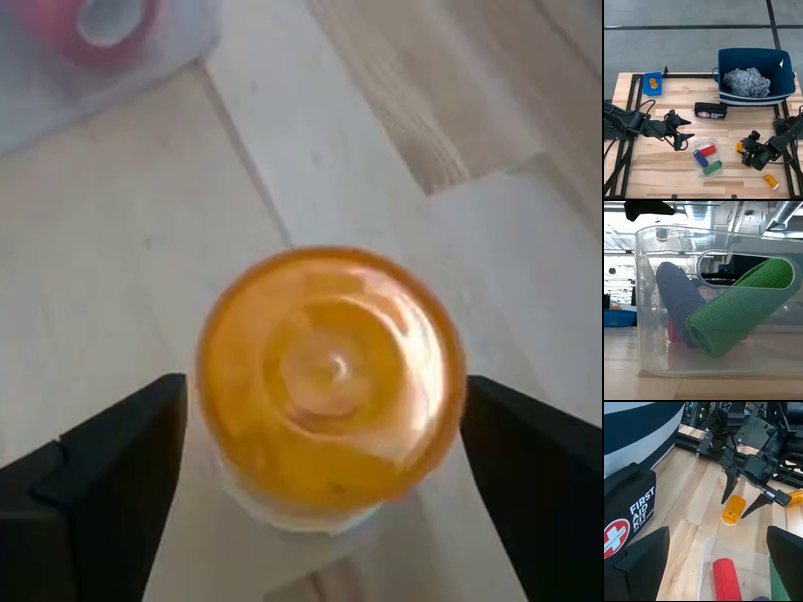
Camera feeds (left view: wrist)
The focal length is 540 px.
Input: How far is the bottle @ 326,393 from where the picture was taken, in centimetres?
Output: 9.4 centimeters
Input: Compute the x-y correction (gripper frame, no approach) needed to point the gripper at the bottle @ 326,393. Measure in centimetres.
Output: 0.1 centimeters to the left; 0.8 centimeters up
